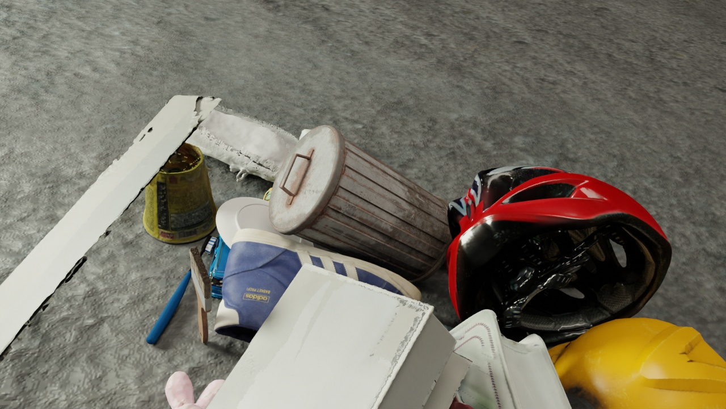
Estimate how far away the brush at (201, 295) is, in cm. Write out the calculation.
Opposite edges: (193, 247), (207, 342)
Actual size across the view ≈ 9.7 cm
Size in the image = sqrt((207 - 193)^2 + (342 - 247)^2) = 96 px
Focal length ≈ 520 px
Depth = focal length * actual size / size in the image = 520 * 9.7 / 96 = 52.5 cm
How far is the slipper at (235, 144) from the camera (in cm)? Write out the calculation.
Opposite edges: (199, 101), (293, 145)
Actual size across the view ≈ 16.0 cm
Size in the image = sqrt((293 - 199)^2 + (145 - 101)^2) = 104 px
Depth = focal length * actual size / size in the image = 520 * 16.0 / 104 = 80.0 cm
